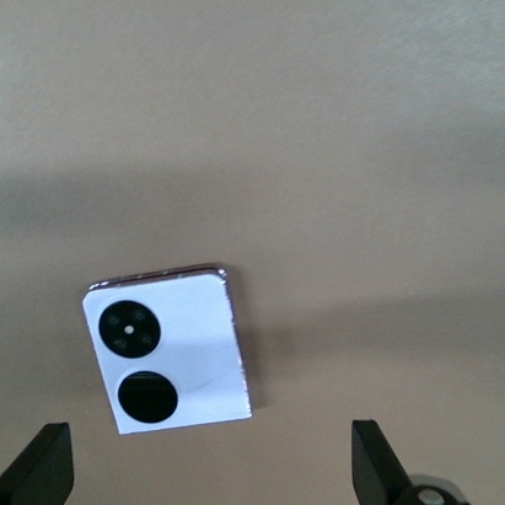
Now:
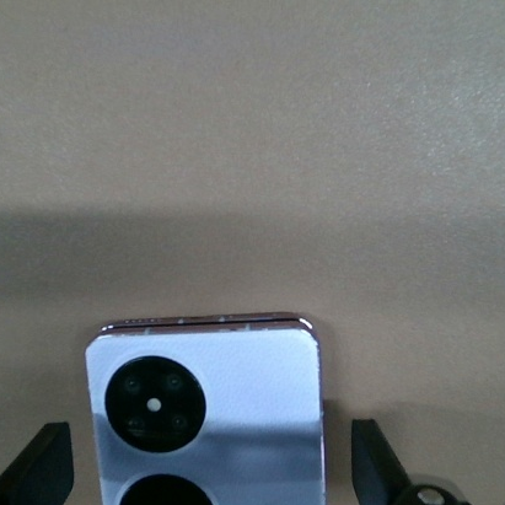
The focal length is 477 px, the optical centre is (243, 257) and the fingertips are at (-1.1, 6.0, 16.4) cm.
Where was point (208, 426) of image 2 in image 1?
[163, 339]
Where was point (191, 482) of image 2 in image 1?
[158, 374]
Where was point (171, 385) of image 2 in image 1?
[138, 317]
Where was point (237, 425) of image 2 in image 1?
[181, 337]
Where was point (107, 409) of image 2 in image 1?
[101, 335]
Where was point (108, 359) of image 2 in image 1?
[97, 305]
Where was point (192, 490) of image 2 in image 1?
[160, 379]
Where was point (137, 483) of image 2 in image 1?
[126, 378]
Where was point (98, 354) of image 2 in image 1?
[90, 302]
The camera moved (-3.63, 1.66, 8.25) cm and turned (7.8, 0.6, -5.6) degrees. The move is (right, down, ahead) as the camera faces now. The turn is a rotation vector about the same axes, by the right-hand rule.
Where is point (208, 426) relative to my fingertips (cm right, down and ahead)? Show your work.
Match in image 1: (163, 339)
Lens distortion: small
Without the rotation = (163, 339) rotated by (-7.8, -0.6, 5.6) degrees = (144, 399)
Parallax in x = 144 − 208 = -64 px
Pixels from centre = 144 − 243 = -99 px
Depth = (focal length × move right − pixels from centre × move ahead) / parallax = (477 × (-3.63) − (-99) × 8.25) / (-64) = (-1731.51 − (-816.75)) / (-64) = -914.76 / (-64) = 14.3 cm
Right of the camera = (x − centre x) × depth / focal length = (208 − 243) × 14.3 / 477 = -1.0 cm
Down from the camera = (y − centre y) × depth / focal length = (426 − 257) × 14.3 / 477 = 5.1 cm
From the fingertips = (right, down, depth) − fingertips = (-1.0, 5.1, 14.3) − (-1.1, 6.0, 16.4) = (0.1, -0.9, -2.1) cm
Between the fingers? maybe
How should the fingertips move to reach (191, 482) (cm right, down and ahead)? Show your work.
Match in image 1: (158, 374)
Lens distortion: small
Without the rotation = (158, 374) rotated by (-7.8, -0.6, 5.6) degrees = (134, 436)
Parallax in x = 134 − 191 = -57 px
Pixels from centre = 134 − 243 = -109 px
Depth = (focal length × move right − pixels from centre × move ahead) / parallax = (477 × (-3.63) − (-109) × 8.25) / (-57) = (-1731.51 − (-899.25)) / (-57) = -832.26 / (-57) = 14.6 cm
Right of the camera = (x − centre x) × depth / focal length = (191 − 243) × 14.6 / 477 = -1.6 cm
Down from the camera = (y − centre y) × depth / focal length = (482 − 257) × 14.6 / 477 = 6.9 cm
From the fingertips = (right, down, depth) − fingertips = (-1.6, 6.9, 14.6) − (-1.1, 6.0, 16.4) = (-0.5, 0.9, -1.8) cm
Between the fingers? yes
